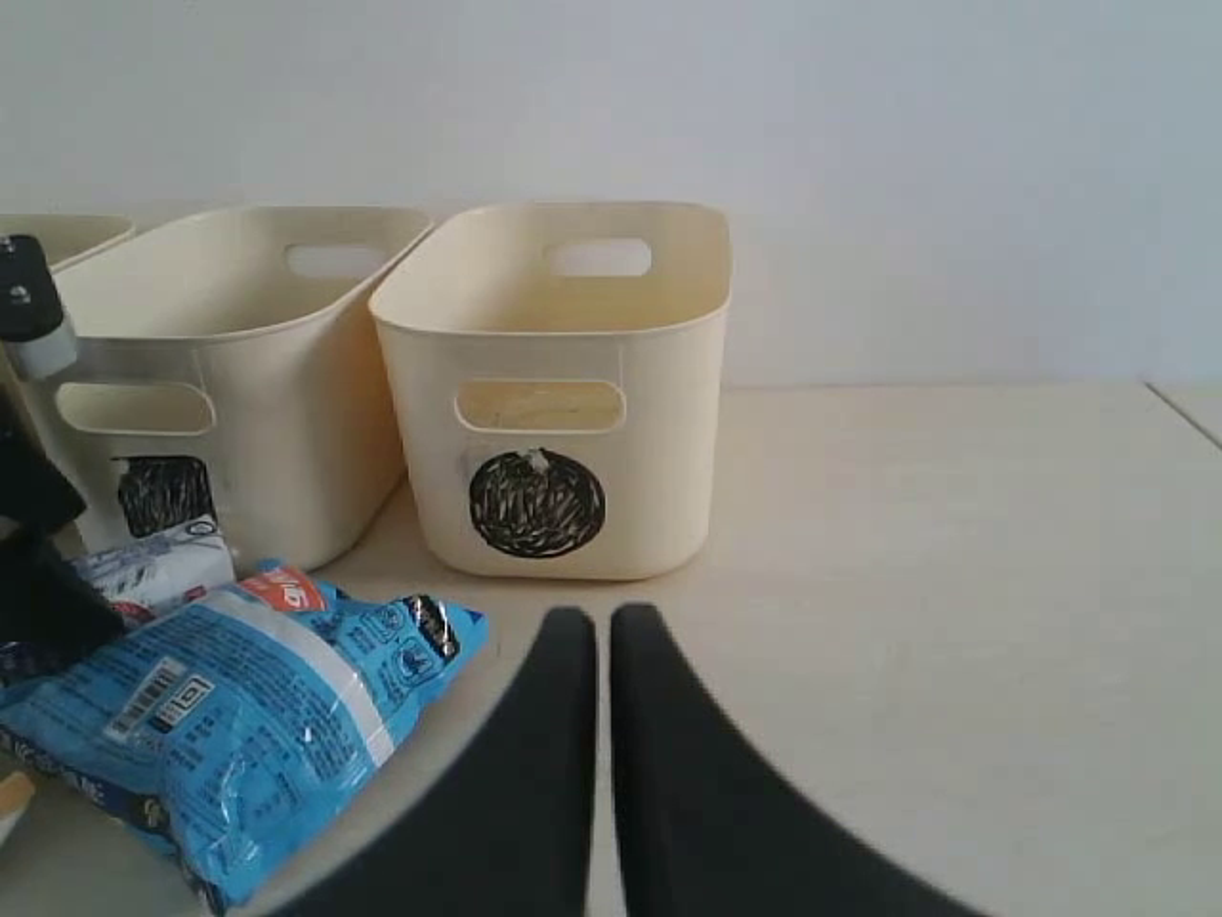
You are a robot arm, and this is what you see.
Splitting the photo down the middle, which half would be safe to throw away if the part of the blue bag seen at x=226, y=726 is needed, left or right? right
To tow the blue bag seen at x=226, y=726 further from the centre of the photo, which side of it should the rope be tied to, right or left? left
